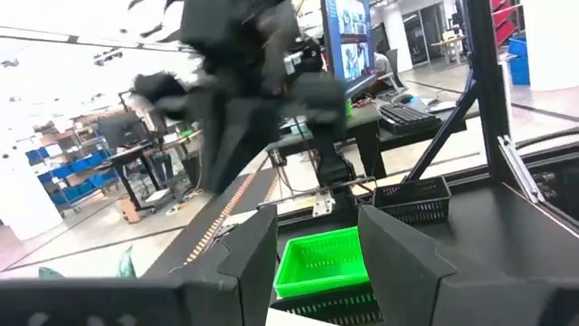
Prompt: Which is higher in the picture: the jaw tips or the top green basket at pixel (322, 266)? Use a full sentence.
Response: The jaw tips are higher in the picture.

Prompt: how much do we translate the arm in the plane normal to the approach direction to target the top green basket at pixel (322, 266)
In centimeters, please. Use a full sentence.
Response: Move the gripper 3.7 centimeters to the right and 25.7 centimeters down.

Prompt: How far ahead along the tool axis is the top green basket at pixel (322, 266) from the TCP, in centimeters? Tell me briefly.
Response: Close to 29.0 centimeters.

